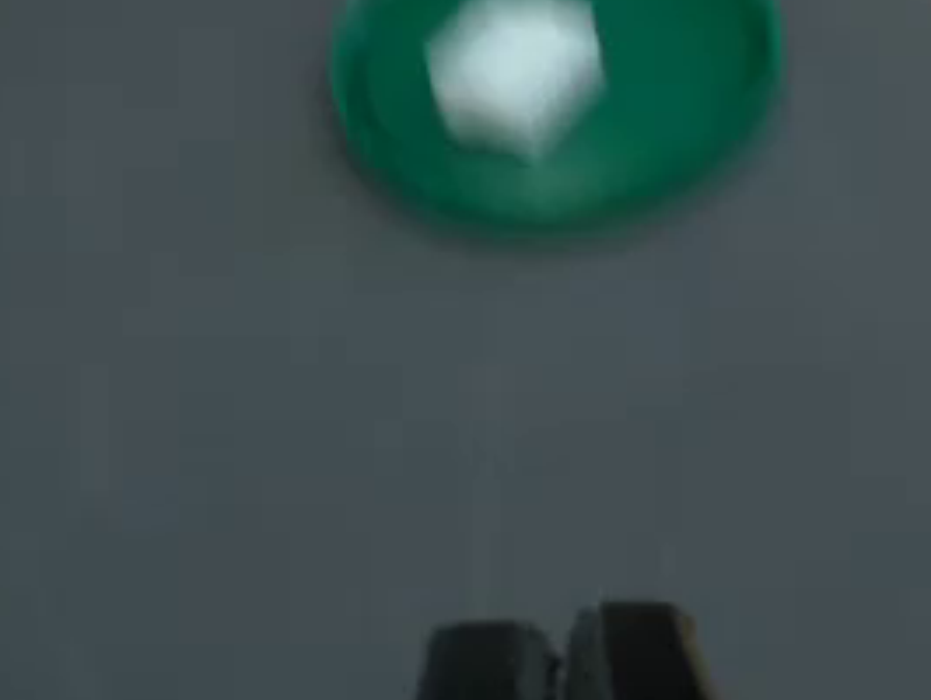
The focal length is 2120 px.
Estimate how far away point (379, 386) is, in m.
0.397
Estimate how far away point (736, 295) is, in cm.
39.9
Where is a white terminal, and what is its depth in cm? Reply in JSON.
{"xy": [516, 71], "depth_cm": 42.3}
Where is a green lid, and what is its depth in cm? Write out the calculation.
Location: (680, 5)
Opposite edges: (334, 63), (778, 63)
Size in pixels = 778 − 334 = 444 px
Physical size ≈ 9.1 cm
Depth = focal length × physical size / size in pixels = 2120 × 9.1 / 444 = 43.5 cm
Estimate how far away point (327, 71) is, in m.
0.451
